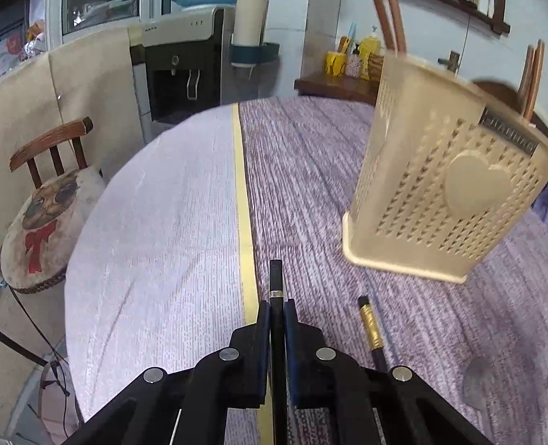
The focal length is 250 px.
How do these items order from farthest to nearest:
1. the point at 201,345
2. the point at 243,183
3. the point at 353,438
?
the point at 243,183
the point at 201,345
the point at 353,438

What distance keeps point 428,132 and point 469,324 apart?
16.2 centimetres

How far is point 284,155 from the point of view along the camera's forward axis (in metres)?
0.300

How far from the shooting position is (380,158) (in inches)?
5.24

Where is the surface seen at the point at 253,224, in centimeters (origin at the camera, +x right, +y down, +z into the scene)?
(-1.8, 0.1, 20.9)

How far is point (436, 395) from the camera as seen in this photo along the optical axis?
45 mm

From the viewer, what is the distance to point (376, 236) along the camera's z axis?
16.3 cm

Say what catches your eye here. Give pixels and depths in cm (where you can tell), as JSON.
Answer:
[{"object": "cream utensil basket", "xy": [448, 198], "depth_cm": 12.4}, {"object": "black chopstick", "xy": [276, 279], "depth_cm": 13.0}, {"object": "gold band", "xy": [370, 329]}, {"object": "dog cushion", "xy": [43, 223]}, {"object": "round table", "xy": [155, 223], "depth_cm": 20.3}]

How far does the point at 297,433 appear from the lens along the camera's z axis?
97 mm

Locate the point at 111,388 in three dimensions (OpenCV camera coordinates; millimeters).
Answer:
(-102, 100, 101)

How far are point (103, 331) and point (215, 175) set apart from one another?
187 mm

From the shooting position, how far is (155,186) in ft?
0.792

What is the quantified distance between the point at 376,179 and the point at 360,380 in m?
0.116

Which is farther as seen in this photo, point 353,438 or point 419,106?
point 419,106

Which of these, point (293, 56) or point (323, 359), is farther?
point (293, 56)

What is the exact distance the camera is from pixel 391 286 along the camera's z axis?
172 mm

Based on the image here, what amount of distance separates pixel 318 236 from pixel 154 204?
0.517 feet

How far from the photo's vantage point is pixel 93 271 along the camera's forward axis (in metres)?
0.161
